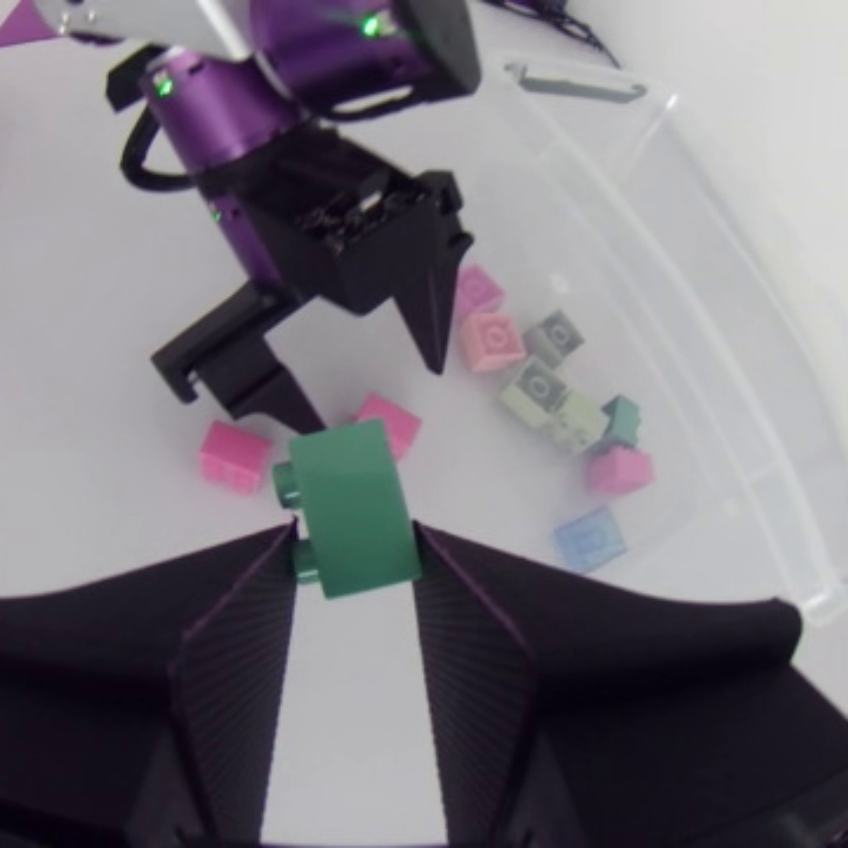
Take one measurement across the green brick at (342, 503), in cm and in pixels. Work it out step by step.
True size ≈ 3.1 cm
Opposite edges: (324, 431), (365, 591)
Apparent size = √((365 - 324)² + (591 - 431)²) = 165 px
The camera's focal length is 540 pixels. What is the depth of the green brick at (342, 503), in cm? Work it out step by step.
Distance from the camera = focal length × true size / apparent size = 540 × 3.1 / 165 = 10.1 cm
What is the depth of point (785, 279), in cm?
51.0
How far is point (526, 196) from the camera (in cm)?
44.5
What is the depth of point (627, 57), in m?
0.681
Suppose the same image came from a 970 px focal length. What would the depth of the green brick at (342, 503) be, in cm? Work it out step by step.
Distance from the camera = focal length × true size / apparent size = 970 × 3.1 / 165 = 18.2 cm
